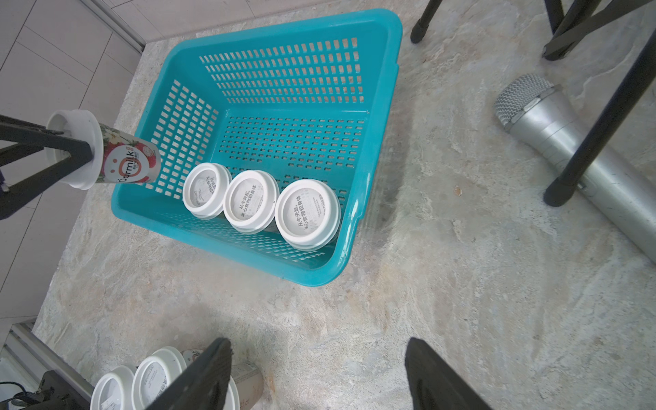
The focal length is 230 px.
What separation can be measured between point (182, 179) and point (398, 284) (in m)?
0.368

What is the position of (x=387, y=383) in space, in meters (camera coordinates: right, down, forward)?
(0.075, 0.168, 0.247)

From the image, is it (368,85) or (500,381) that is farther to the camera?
(368,85)

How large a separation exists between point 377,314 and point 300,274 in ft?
0.407

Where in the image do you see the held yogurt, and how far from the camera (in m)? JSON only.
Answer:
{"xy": [120, 164], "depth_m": 0.253}

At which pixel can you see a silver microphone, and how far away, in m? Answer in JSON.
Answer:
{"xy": [568, 135], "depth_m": 0.210}

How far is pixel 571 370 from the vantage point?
0.657 feet

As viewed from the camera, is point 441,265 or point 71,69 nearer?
point 441,265

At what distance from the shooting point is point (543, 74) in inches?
10.31

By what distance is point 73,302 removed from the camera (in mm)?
486

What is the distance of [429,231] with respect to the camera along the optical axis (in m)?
0.266

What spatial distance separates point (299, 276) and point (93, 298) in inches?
20.75

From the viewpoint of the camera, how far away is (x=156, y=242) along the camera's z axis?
43.8cm

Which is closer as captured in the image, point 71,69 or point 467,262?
point 467,262

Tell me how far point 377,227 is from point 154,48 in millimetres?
750

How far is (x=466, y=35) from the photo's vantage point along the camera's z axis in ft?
1.001

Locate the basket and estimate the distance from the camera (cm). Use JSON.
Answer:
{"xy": [387, 89], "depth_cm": 21.1}

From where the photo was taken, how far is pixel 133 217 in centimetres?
30.1

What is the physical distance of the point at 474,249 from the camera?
246 millimetres

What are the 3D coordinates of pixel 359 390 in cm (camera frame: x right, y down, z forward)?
(4.6, 18.1, 25.6)
